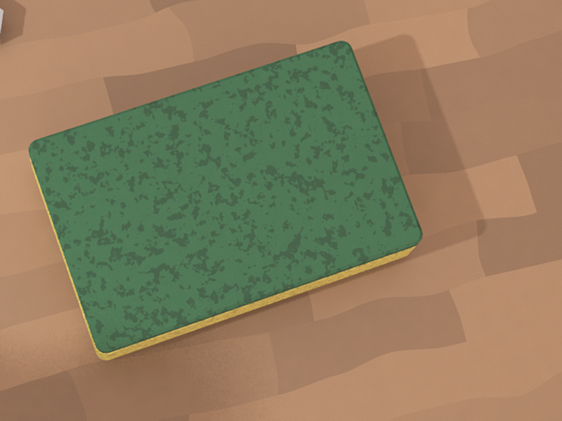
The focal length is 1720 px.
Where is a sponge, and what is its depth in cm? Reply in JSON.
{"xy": [224, 198], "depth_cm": 54.6}
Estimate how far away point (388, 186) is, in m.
0.552
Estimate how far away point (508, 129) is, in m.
0.587
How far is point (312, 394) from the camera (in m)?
0.562
